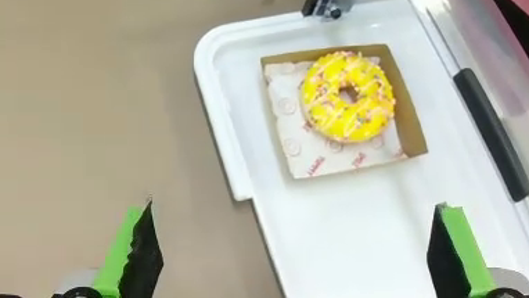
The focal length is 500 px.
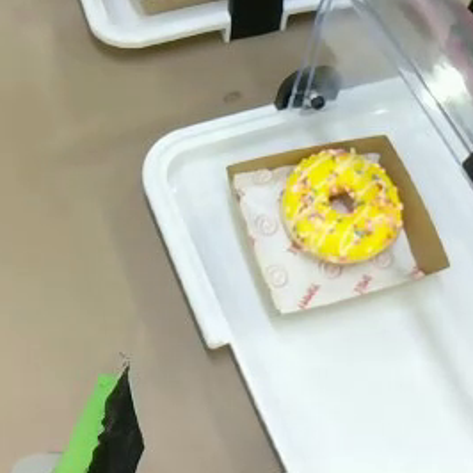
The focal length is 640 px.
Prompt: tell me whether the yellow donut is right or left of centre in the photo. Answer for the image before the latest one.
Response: Right

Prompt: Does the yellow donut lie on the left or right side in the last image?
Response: Right

